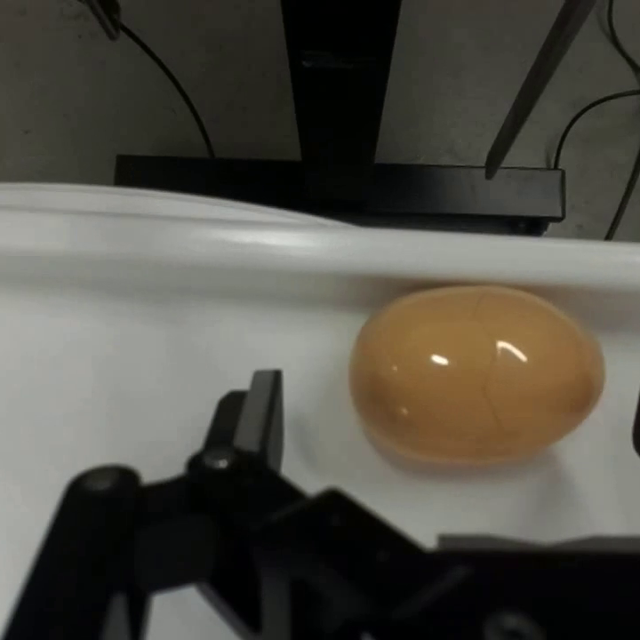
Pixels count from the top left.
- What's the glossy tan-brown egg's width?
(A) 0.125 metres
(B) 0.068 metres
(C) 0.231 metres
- B
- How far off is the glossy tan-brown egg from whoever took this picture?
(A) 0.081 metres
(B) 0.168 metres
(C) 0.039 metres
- B
